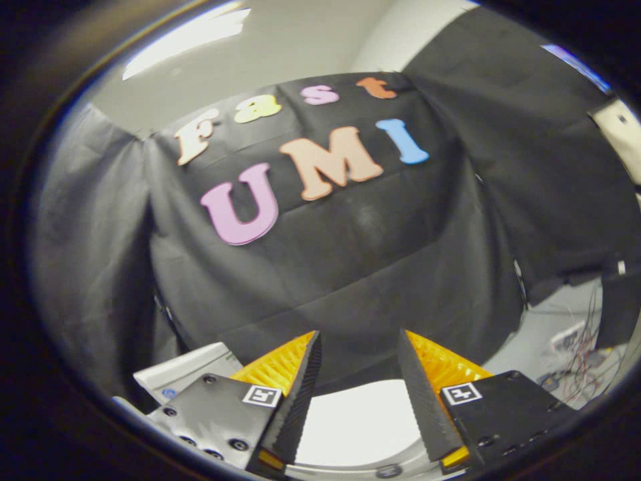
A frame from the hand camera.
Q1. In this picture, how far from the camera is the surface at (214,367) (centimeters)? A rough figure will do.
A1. 40 cm

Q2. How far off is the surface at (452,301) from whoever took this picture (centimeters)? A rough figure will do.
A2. 69 cm

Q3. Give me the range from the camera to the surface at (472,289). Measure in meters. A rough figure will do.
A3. 0.69 m

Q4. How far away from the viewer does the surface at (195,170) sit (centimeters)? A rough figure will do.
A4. 80 cm

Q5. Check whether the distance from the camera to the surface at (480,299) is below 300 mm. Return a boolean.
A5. false

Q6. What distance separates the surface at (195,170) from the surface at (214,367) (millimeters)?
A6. 841 mm

